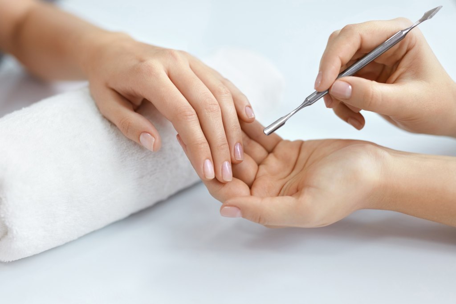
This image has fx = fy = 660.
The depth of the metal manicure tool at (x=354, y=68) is 386 mm.
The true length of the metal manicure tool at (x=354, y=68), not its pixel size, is 125 mm.
